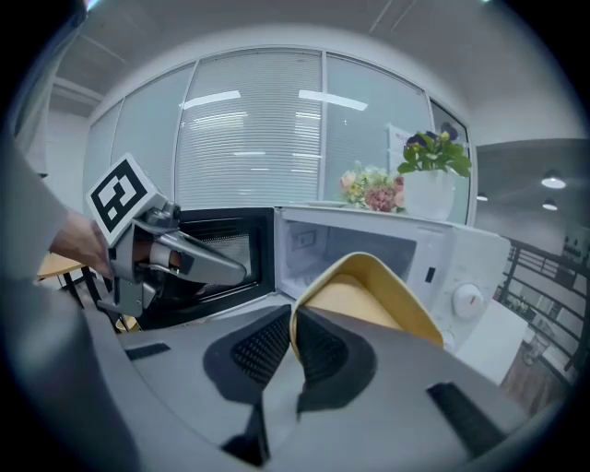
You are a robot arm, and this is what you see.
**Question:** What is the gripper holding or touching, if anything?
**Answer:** It is gripping the edge of a yellow container.

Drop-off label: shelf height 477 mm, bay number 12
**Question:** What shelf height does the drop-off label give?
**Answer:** 477 mm

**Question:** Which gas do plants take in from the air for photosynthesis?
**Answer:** Carbon dioxide

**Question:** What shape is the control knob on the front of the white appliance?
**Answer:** Round

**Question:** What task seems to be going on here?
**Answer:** Something is being put into or taken out of an open microwave.

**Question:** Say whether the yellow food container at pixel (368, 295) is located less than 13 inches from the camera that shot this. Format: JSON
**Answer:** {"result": true}

